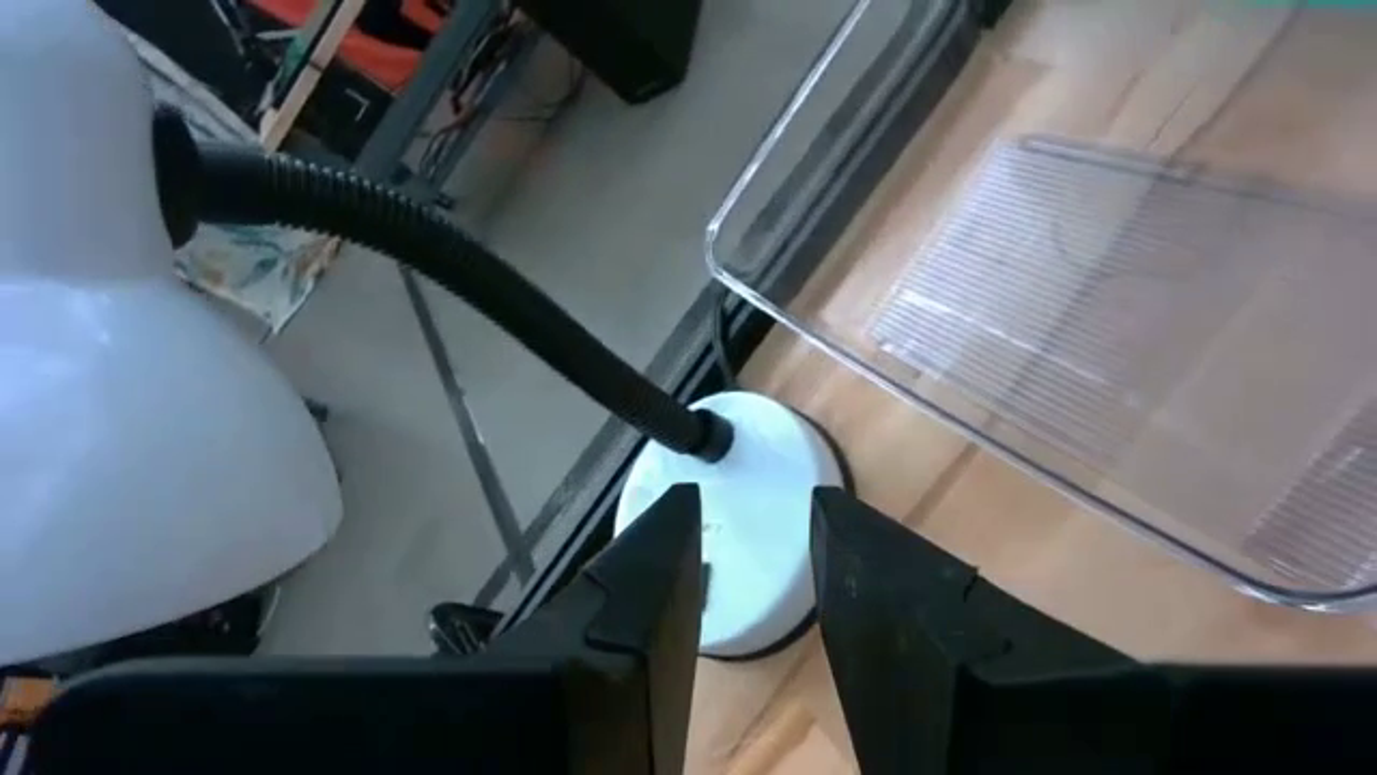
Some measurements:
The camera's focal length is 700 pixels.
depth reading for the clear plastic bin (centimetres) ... 24.6
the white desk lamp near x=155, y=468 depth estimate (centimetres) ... 16.3
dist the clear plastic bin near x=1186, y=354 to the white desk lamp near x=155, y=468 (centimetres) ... 31.6
